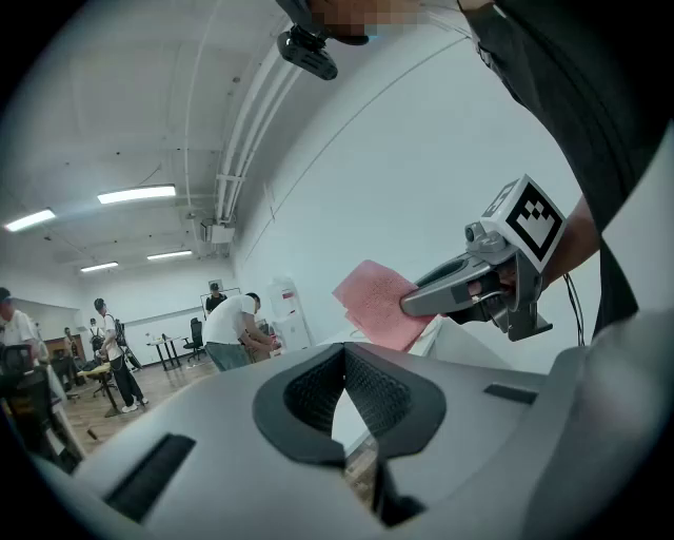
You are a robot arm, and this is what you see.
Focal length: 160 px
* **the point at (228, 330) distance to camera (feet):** 3.9
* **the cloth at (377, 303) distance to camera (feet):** 0.6
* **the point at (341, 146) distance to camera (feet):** 3.5
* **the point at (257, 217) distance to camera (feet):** 8.2
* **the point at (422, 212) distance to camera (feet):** 2.6
